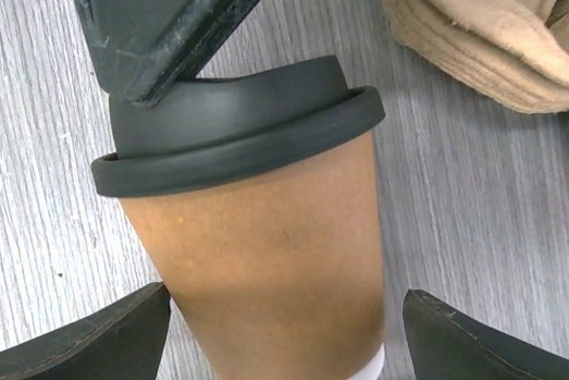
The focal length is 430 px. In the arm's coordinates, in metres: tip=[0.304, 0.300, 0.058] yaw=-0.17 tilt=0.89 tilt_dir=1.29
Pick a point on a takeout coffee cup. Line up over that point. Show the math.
Takeout coffee cup: pixel (240, 179)
Going straight down, the gripper lands at: (284, 300)
Offset right in the image: about -0.017 m
Offset up in the image: about 0.034 m
Image right, in the arm's axes = (cos(yaw), sin(yaw)) = (cos(-0.17), sin(-0.17)) = (0.986, -0.169)
Image up, in the arm's axes = (-sin(yaw), cos(yaw)) = (0.169, 0.986)
Move = offset right * image right + offset up * image up = -0.017 * (0.986, -0.169) + 0.034 * (0.169, 0.986) = (-0.011, 0.036) m
New position = tip + move = (0.304, 0.300) + (-0.011, 0.036) = (0.293, 0.336) m
Length of the move = sqrt((-0.011)^2 + 0.036^2) = 0.038 m
Already lined up (within 0.02 m)? 0.038 >= 0.02, so no
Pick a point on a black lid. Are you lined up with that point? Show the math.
Black lid: pixel (217, 132)
Going straight down, the gripper lands at: (284, 300)
Offset right in the image: about -0.022 m
Offset up in the image: about 0.044 m
Image right, in the arm's axes = (cos(yaw), sin(yaw)) = (cos(-0.17), sin(-0.17)) = (0.986, -0.169)
Image up, in the arm's axes = (-sin(yaw), cos(yaw)) = (0.169, 0.986)
Move = offset right * image right + offset up * image up = -0.022 * (0.986, -0.169) + 0.044 * (0.169, 0.986) = (-0.014, 0.047) m
New position = tip + move = (0.304, 0.300) + (-0.014, 0.047) = (0.290, 0.347) m
Length of the move = sqrt((-0.014)^2 + 0.047^2) = 0.049 m
Lined up (within 0.02 m)? 0.049 >= 0.02, so no
